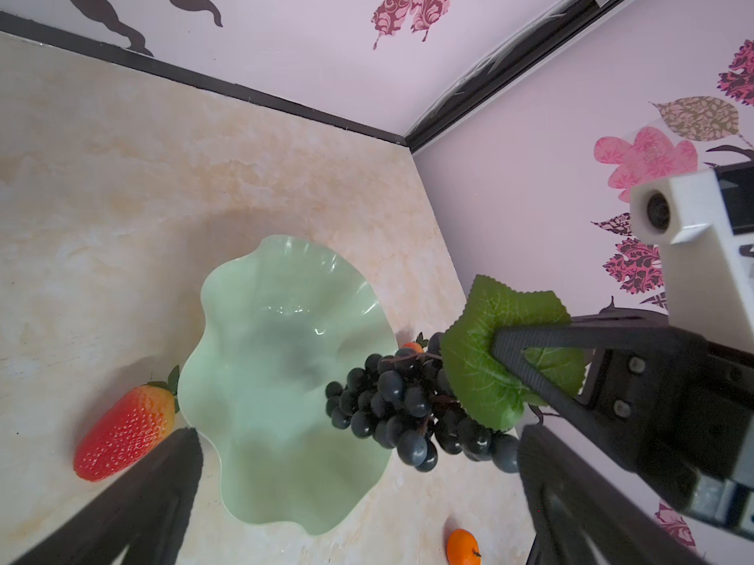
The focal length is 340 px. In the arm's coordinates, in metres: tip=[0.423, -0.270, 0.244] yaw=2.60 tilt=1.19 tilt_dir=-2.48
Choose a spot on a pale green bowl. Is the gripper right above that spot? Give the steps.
Pale green bowl: pixel (292, 310)
Spot straight below the gripper: (129, 478)
Error right in the picture: about 0.108 m
Error up in the picture: about 0.147 m
Picture right, in the arm's axes = (cos(yaw), sin(yaw)) = (cos(2.60), sin(2.60)) = (-0.857, 0.516)
Picture up, in the arm's axes = (-sin(yaw), cos(yaw)) = (-0.516, -0.857)
Move = error right * picture right + error up * picture up = 0.108 * (-0.857, 0.516) + 0.147 * (-0.516, -0.857) = (-0.168, -0.070) m
Goal = tip + move = (0.423, -0.270) + (-0.168, -0.070) = (0.255, -0.340) m
Distance to move = sqrt((-0.168)^2 + (-0.070)^2) = 0.182 m
Lined up (within 0.02 m)? 0.182 >= 0.02, so no
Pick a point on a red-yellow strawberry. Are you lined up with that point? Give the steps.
Red-yellow strawberry: pixel (135, 426)
Spot straight below the gripper: (129, 478)
Error right in the picture: about -0.013 m
Error up in the picture: about 0.026 m
Picture right, in the arm's axes = (cos(yaw), sin(yaw)) = (cos(2.60), sin(2.60)) = (-0.857, 0.516)
Picture up, in the arm's axes = (-sin(yaw), cos(yaw)) = (-0.516, -0.857)
Move = error right * picture right + error up * picture up = -0.013 * (-0.857, 0.516) + 0.026 * (-0.516, -0.857) = (-0.002, -0.029) m
Goal = tip + move = (0.423, -0.270) + (-0.002, -0.029) = (0.421, -0.299) m
Distance to move = sqrt((-0.002)^2 + (-0.029)^2) = 0.029 m
Lined up (within 0.02 m)? 0.029 >= 0.02, so no
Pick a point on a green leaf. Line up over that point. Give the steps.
Green leaf: pixel (490, 392)
Spot straight below the gripper: (129, 478)
Error right in the picture: about 0.104 m
Error up in the picture: about 0.031 m
Picture right, in the arm's axes = (cos(yaw), sin(yaw)) = (cos(2.60), sin(2.60)) = (-0.857, 0.516)
Picture up, in the arm's axes = (-sin(yaw), cos(yaw)) = (-0.516, -0.857)
Move = error right * picture right + error up * picture up = 0.104 * (-0.857, 0.516) + 0.031 * (-0.516, -0.857) = (-0.105, 0.027) m
Goal = tip + move = (0.423, -0.270) + (-0.105, 0.027) = (0.318, -0.243) m
Distance to move = sqrt((-0.105)^2 + 0.027^2) = 0.108 m
Lined up already (within 0.02 m)? 0.108 >= 0.02, so no
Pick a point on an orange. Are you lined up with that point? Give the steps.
Orange: pixel (457, 543)
Spot straight below the gripper: (129, 478)
Error right in the picture: about 0.369 m
Error up in the picture: about -0.057 m
Picture right, in the arm's axes = (cos(yaw), sin(yaw)) = (cos(2.60), sin(2.60)) = (-0.857, 0.516)
Picture up, in the arm's axes = (-sin(yaw), cos(yaw)) = (-0.516, -0.857)
Move = error right * picture right + error up * picture up = 0.369 * (-0.857, 0.516) + (-0.057) * (-0.516, -0.857) = (-0.287, 0.239) m
Goal = tip + move = (0.423, -0.270) + (-0.287, 0.239) = (0.136, -0.031) m
Distance to move = sqrt((-0.287)^2 + 0.239^2) = 0.373 m
Lined up (within 0.02 m)? 0.373 >= 0.02, so no
